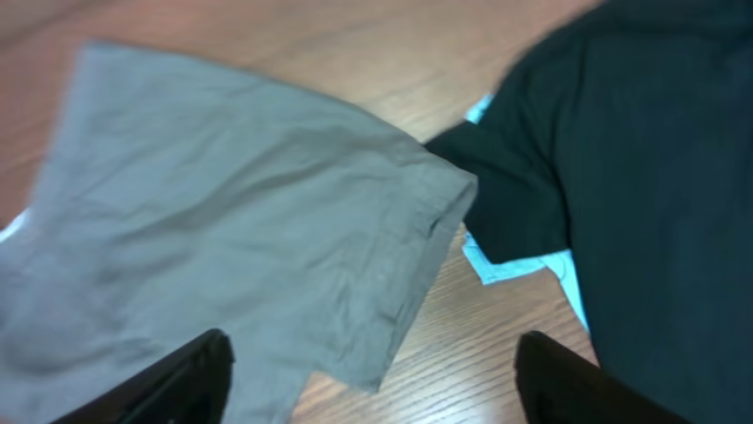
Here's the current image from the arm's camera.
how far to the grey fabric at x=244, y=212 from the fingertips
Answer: 38.9 cm.
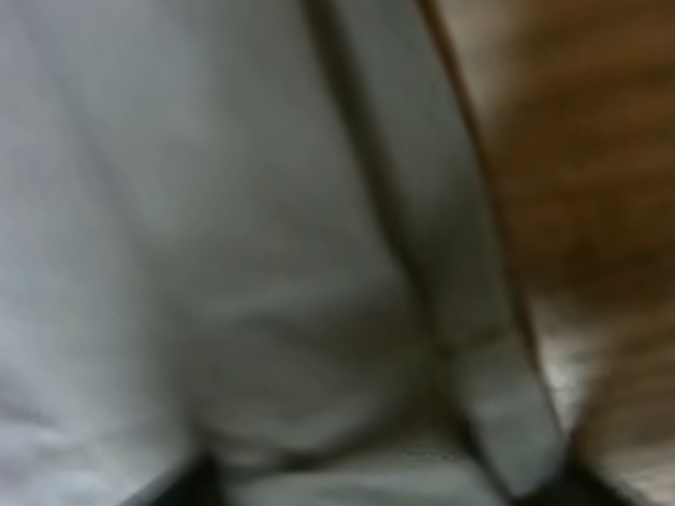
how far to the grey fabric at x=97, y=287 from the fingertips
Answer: 5.4 cm.
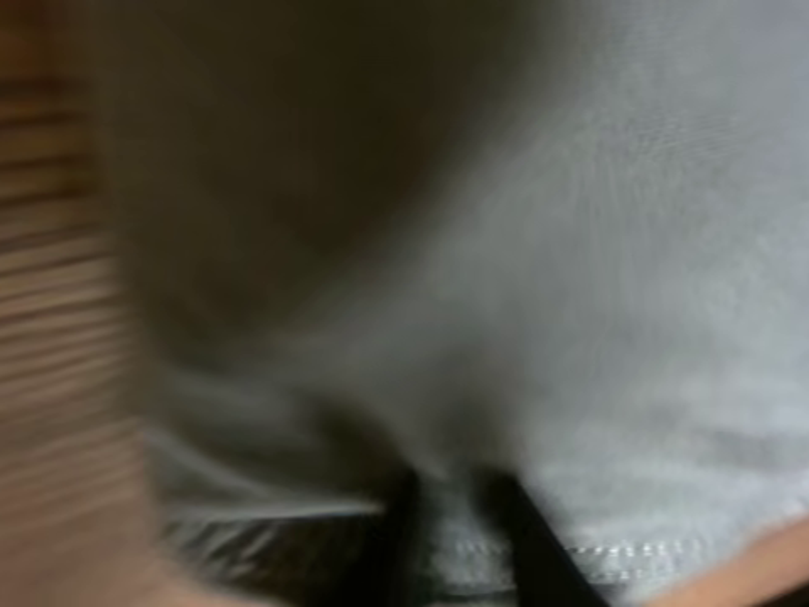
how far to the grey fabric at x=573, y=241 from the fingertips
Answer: 5.6 cm.
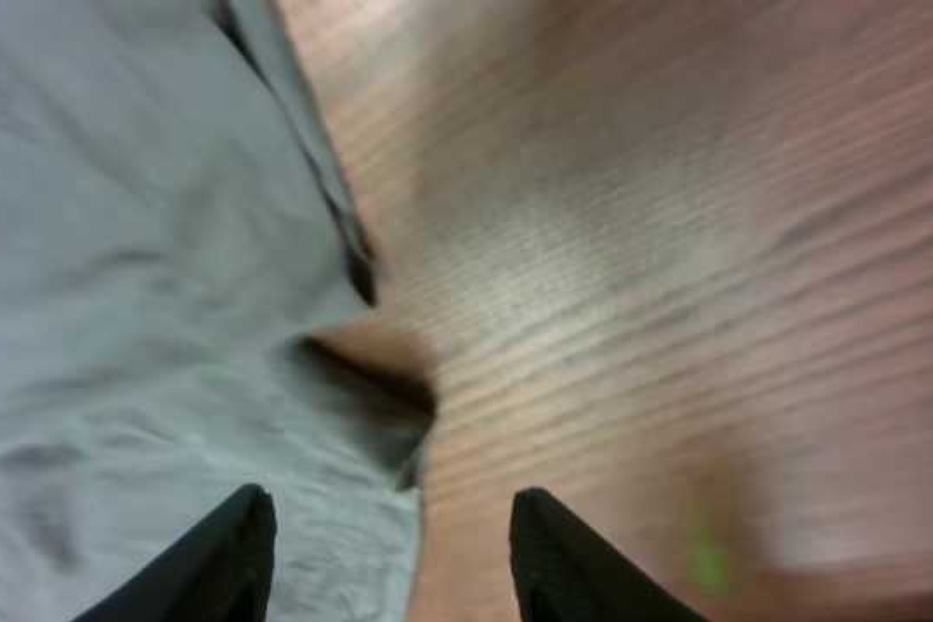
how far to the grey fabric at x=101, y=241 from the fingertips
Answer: 13.7 cm.
